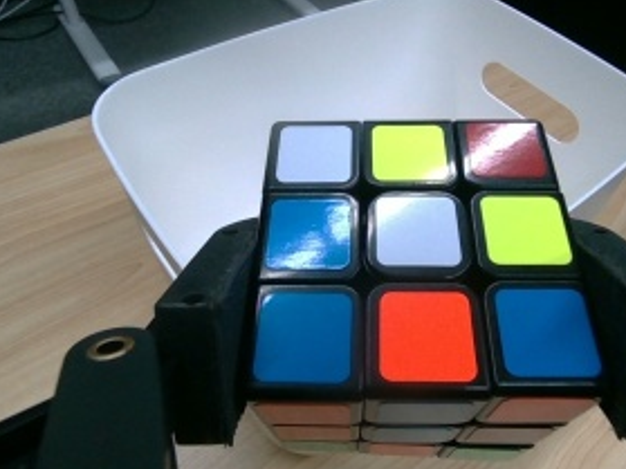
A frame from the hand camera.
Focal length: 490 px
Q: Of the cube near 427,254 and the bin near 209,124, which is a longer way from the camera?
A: bin
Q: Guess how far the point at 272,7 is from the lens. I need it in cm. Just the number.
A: 186.5
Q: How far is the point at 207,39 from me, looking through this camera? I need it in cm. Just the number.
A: 170.4
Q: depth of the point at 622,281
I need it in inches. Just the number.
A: 2.4
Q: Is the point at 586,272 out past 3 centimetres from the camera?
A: yes
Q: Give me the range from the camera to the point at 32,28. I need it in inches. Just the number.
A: 65.9
